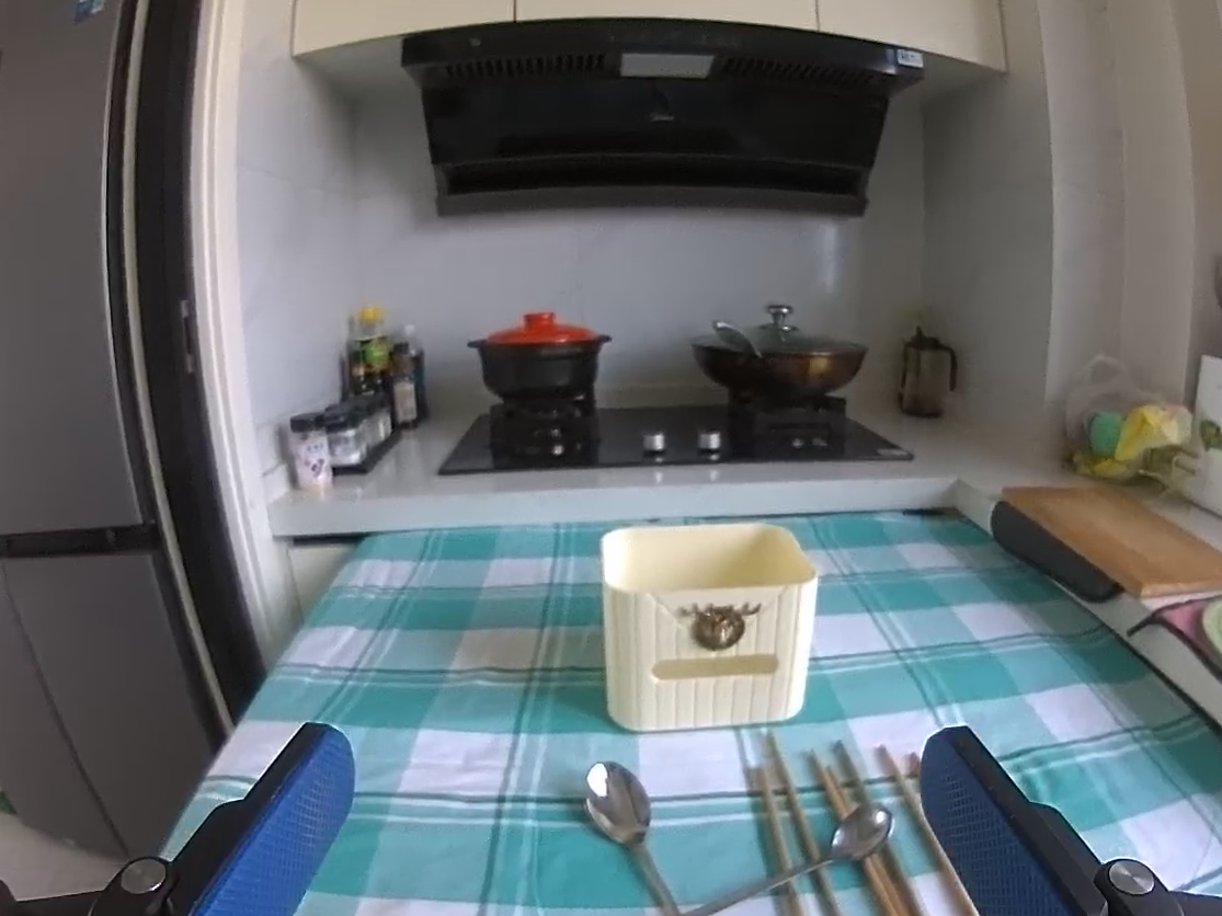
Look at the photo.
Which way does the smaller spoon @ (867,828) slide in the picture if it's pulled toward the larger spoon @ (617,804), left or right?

left

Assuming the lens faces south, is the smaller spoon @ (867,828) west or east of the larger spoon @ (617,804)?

west

